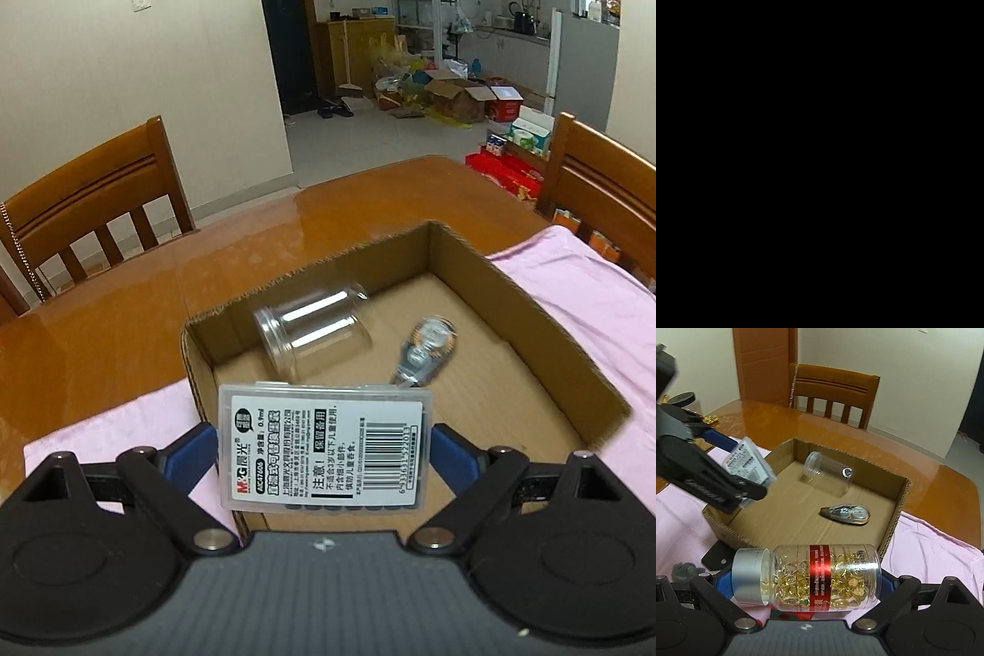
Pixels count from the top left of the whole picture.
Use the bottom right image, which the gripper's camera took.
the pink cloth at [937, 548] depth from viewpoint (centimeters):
32.5
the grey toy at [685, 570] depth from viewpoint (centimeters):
26.0
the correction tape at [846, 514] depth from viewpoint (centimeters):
34.2
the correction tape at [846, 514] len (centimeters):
8.7
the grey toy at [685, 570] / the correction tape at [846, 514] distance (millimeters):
275
